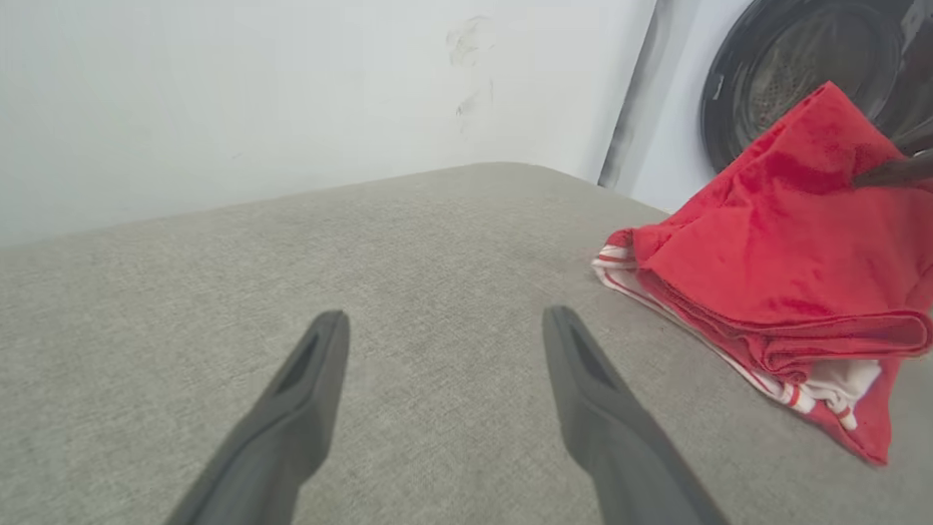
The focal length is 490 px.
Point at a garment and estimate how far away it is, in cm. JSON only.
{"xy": [803, 265], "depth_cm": 30.6}
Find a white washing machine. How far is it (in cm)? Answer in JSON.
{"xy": [780, 11], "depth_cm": 84.4}
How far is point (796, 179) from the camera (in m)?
0.32
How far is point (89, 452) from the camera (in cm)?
16.8
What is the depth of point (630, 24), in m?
0.94
